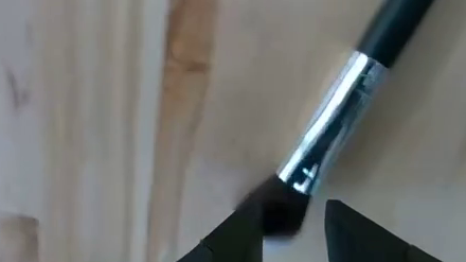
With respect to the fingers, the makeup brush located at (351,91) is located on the right.
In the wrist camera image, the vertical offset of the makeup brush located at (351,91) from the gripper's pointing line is 0.037 meters up.
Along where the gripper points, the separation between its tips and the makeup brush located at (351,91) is 0.020 meters.
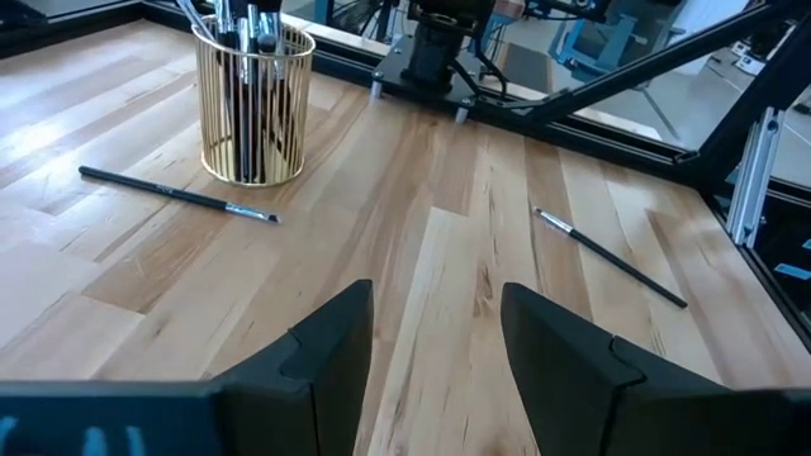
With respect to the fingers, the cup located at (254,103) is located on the left.
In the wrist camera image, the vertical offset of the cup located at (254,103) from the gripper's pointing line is 0.042 meters up.
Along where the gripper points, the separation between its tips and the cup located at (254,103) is 0.201 meters.
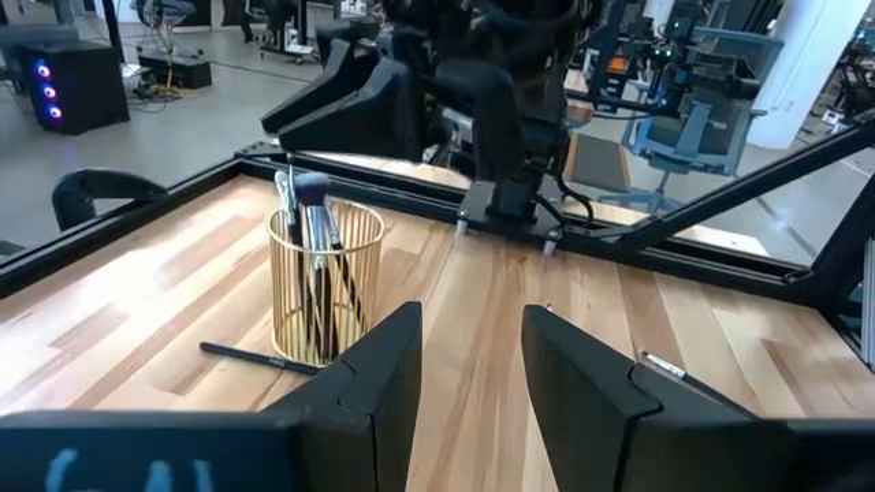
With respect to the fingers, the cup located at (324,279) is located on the left.
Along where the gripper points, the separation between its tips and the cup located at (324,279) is 0.176 meters.
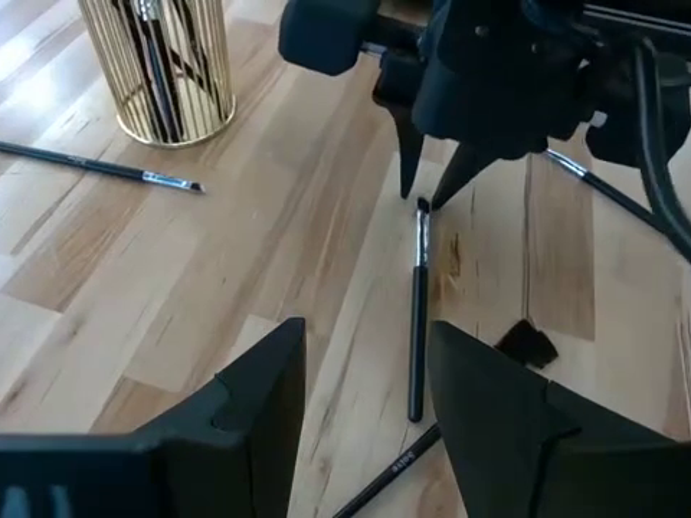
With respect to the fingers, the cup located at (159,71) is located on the left.
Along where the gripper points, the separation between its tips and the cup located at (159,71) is 0.201 meters.
